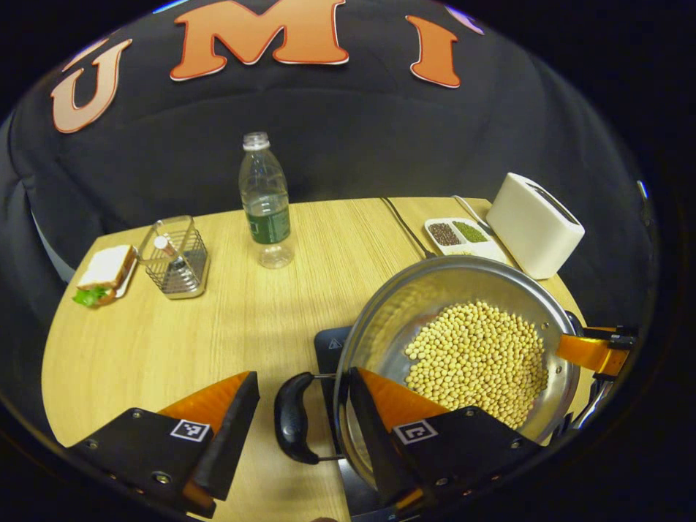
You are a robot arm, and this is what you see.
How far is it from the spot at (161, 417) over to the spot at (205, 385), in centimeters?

11.3

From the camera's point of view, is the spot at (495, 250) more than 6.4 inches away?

yes

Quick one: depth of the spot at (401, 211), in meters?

0.360

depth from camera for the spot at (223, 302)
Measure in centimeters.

20.4

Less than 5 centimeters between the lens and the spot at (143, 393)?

no

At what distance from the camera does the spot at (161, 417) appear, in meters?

0.047

